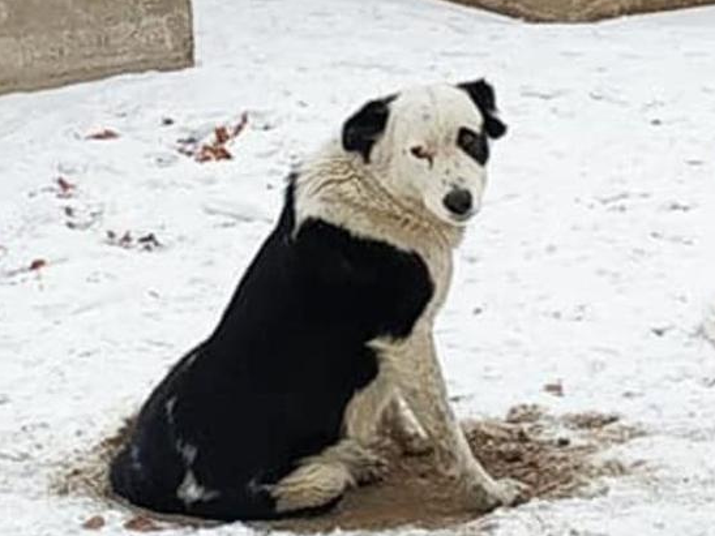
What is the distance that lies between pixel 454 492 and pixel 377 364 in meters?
0.39

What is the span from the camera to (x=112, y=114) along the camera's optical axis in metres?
10.2

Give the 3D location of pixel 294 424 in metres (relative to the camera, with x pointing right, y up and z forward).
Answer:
(-0.14, -0.34, 5.96)

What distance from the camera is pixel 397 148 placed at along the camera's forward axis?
5926mm

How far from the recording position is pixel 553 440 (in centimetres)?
662

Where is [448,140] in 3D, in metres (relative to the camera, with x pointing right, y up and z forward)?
(0.19, 0.27, 5.89)

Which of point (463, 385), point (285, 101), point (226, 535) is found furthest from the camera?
point (285, 101)

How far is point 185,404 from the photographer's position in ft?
19.8

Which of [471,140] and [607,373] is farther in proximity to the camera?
[607,373]

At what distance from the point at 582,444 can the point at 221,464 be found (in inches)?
40.8

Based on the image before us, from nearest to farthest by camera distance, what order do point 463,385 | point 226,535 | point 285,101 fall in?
point 226,535
point 463,385
point 285,101

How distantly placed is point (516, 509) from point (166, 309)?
2.09m

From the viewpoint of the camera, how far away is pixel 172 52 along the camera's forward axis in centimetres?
1092

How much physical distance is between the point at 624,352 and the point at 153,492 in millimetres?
1758

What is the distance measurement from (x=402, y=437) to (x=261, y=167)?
10.00 ft

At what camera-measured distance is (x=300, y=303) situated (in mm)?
5949

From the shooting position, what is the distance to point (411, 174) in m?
5.90

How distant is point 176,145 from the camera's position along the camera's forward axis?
979 centimetres

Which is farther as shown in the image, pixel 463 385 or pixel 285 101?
pixel 285 101

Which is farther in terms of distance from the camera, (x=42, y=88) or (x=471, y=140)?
(x=42, y=88)

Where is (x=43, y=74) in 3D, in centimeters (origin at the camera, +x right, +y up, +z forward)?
(-120, 74, 1057)

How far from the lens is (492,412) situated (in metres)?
6.88

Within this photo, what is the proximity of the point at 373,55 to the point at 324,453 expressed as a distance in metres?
5.44
